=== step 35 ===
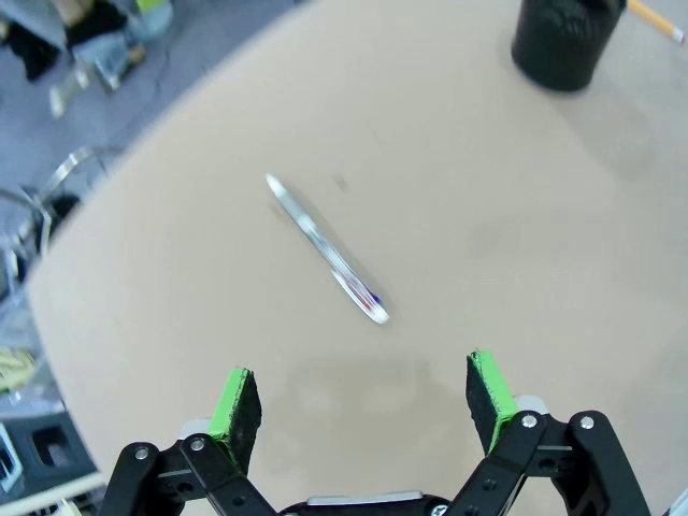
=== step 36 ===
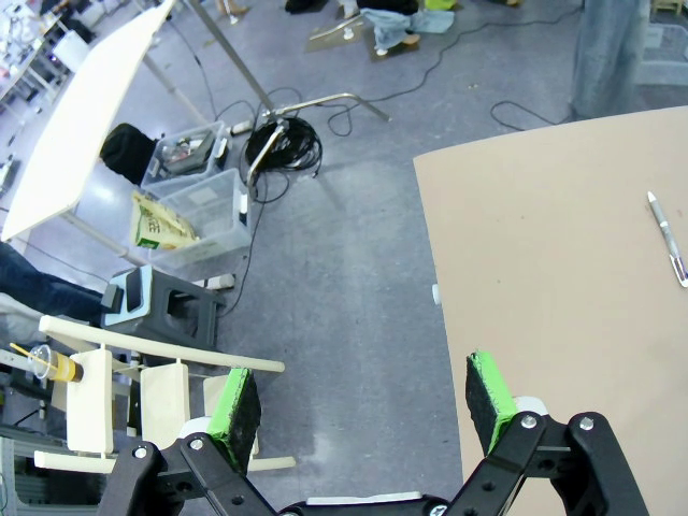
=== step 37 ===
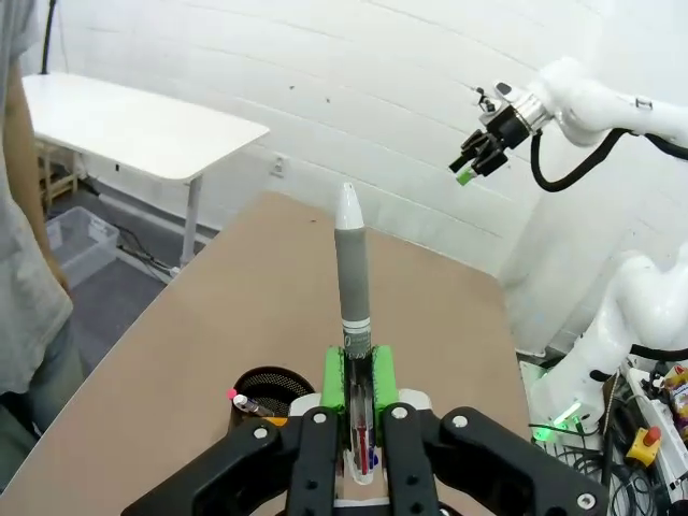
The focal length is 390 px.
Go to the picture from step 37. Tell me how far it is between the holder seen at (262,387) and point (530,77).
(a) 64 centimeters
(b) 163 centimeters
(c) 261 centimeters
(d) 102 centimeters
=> b
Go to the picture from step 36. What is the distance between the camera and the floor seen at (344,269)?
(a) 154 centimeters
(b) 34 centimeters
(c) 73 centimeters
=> a
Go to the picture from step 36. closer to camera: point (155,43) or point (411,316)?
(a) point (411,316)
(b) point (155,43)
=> a
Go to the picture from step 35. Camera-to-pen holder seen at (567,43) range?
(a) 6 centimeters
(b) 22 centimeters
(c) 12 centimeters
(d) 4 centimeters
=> b
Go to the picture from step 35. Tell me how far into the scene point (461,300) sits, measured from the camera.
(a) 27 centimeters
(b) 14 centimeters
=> a
